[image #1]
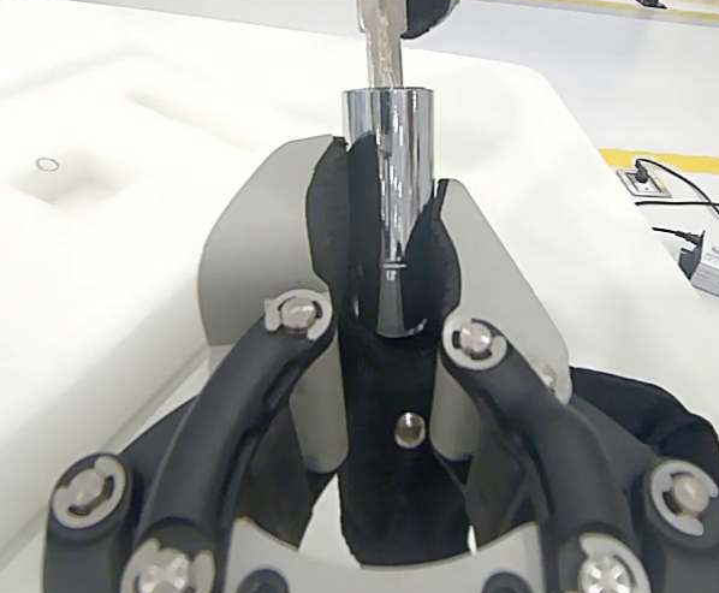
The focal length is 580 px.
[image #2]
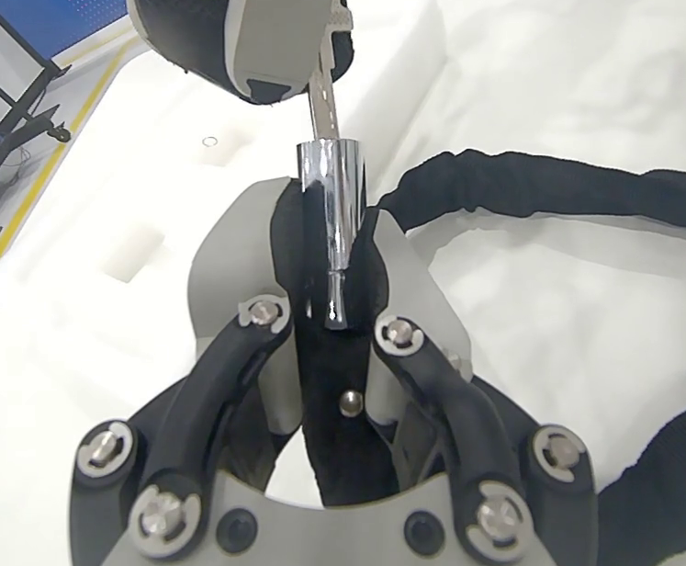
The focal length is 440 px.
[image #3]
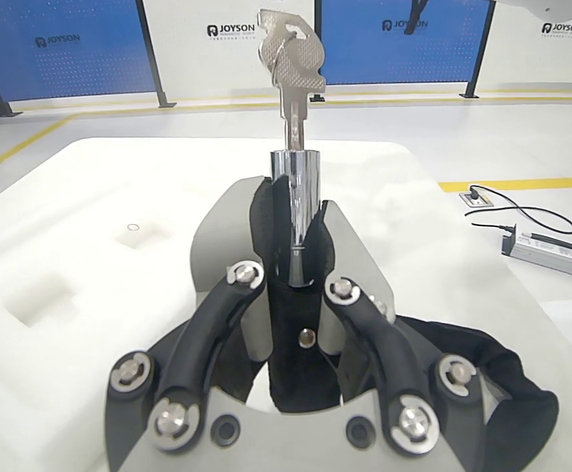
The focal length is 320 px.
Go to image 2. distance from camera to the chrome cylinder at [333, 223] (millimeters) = 112
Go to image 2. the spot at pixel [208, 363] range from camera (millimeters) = 83
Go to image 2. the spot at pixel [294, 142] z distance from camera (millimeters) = 253
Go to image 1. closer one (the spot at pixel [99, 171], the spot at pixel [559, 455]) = spot at pixel [559, 455]
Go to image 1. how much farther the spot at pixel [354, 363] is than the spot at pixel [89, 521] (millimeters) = 38
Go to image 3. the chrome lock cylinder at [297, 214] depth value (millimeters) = 119
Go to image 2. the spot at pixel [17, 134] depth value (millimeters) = 2112
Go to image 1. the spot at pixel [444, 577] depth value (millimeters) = 66
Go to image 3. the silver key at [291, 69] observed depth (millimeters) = 110
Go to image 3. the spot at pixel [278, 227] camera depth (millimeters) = 120
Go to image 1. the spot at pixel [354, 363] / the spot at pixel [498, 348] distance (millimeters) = 34
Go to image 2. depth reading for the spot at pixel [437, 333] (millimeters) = 91
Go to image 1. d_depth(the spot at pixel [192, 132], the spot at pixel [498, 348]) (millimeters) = 231
